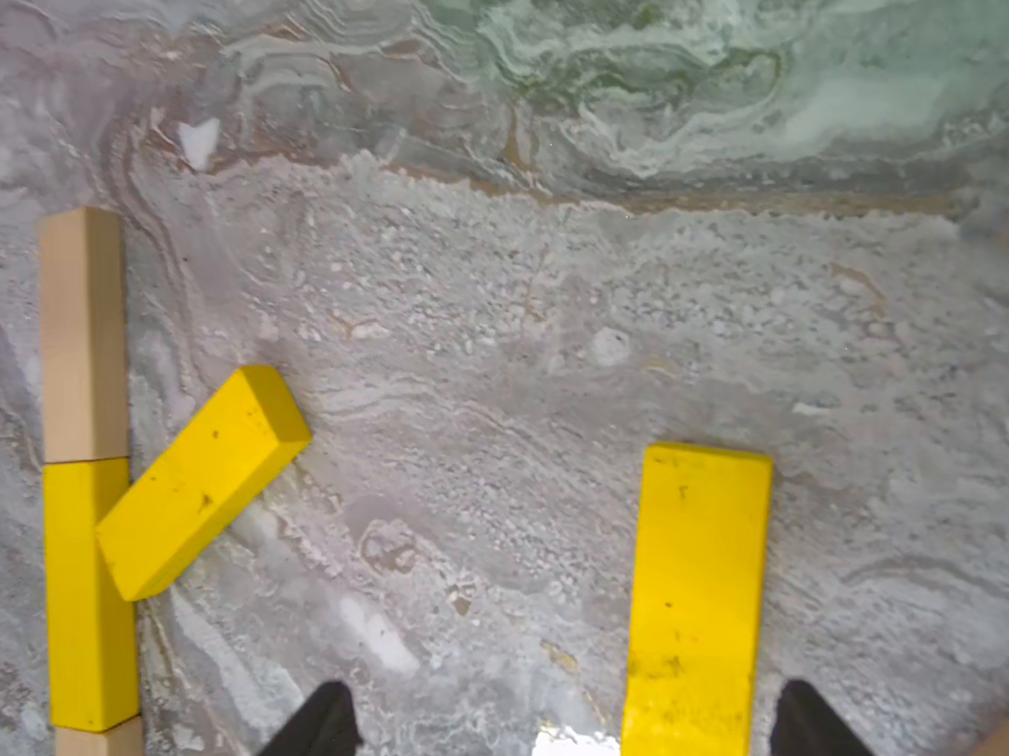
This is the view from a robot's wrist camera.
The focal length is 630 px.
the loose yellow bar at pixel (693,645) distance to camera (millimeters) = 151
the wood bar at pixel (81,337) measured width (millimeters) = 33
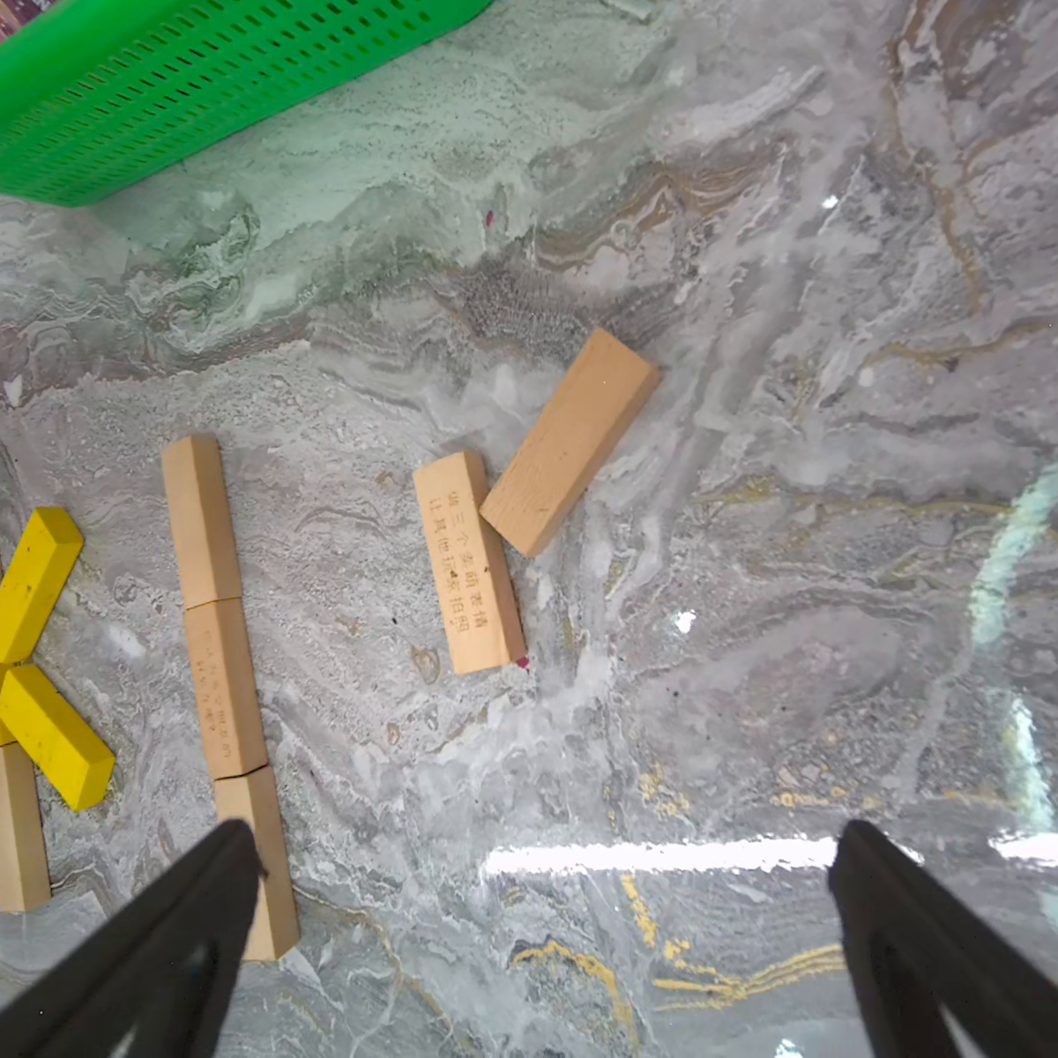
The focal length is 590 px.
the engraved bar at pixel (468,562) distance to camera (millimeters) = 219
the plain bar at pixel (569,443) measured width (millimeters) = 27
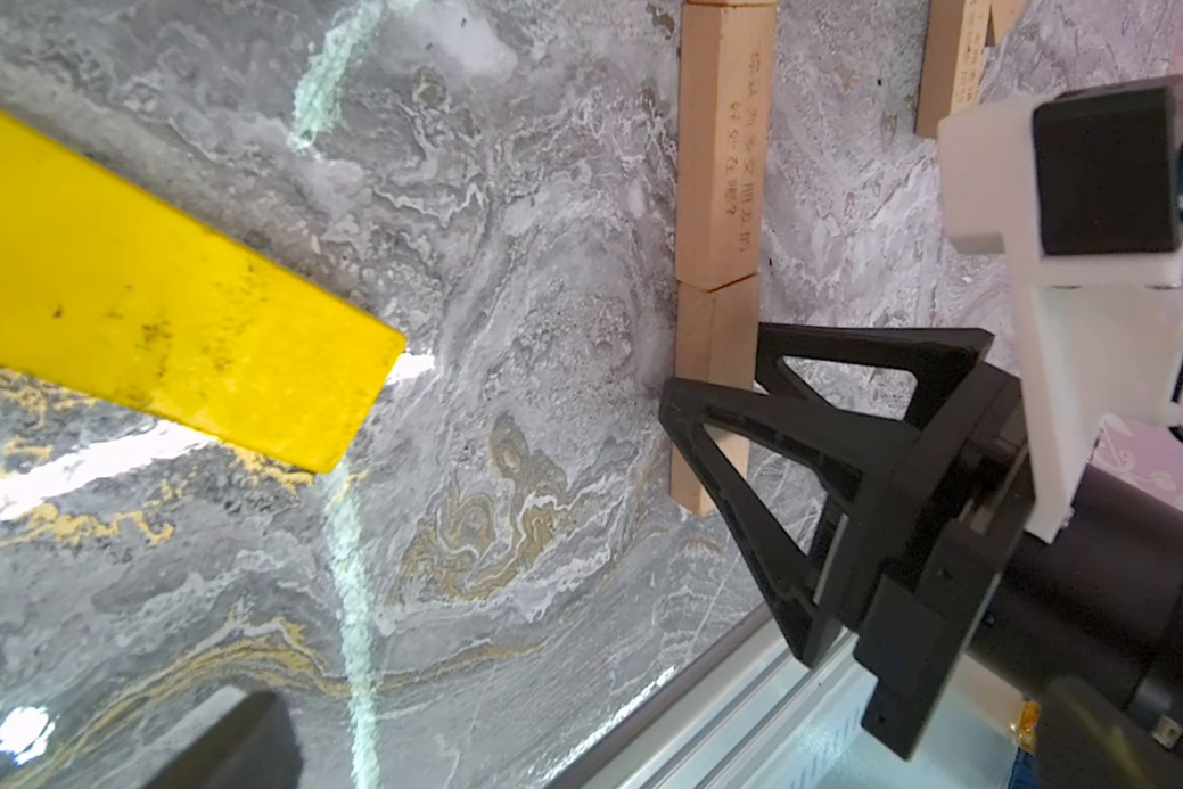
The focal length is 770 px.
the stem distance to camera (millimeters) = 210
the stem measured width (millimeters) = 27
